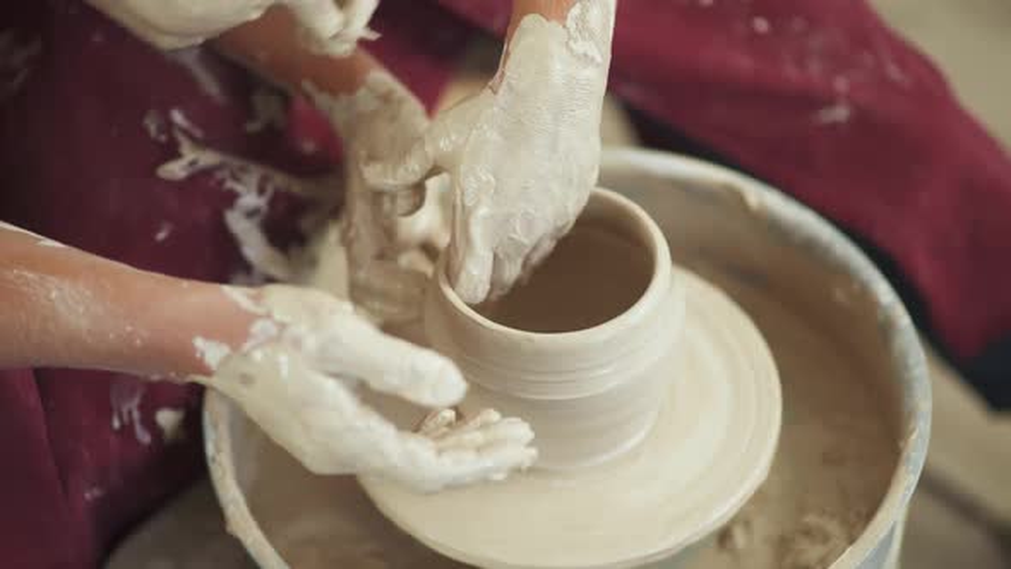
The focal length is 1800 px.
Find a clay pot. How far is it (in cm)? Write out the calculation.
Location: (573, 338)
Edge pixels: (508, 413), (662, 235)
Size in the image = √((662 − 508)² + (413 − 235)²) = 235 px
Actual size ≈ 12.0 cm
Depth = focal length × actual size / size in the image = 1800 × 12.0 / 235 = 91.9 cm
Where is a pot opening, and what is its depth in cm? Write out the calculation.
Location: (581, 278)
Edge pixels: (506, 326), (648, 233)
Size in the image = √((648 − 506)² + (326 − 233)²) = 170 px
Actual size ≈ 9.4 cm
Depth = focal length × actual size / size in the image = 1800 × 9.4 / 170 = 99.5 cm
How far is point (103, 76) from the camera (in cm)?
100.6
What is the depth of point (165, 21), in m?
0.81
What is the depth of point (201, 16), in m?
0.81
